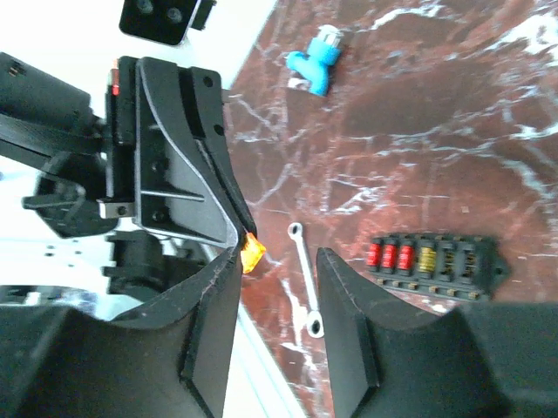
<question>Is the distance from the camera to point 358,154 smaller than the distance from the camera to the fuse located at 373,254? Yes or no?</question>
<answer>no</answer>
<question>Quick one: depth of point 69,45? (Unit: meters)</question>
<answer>about 0.579 meters</answer>
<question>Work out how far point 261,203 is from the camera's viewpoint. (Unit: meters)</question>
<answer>about 0.494 meters</answer>
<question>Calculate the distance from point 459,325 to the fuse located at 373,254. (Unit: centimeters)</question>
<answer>about 27.3 centimeters</answer>
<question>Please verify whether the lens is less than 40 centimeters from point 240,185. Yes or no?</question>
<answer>no</answer>
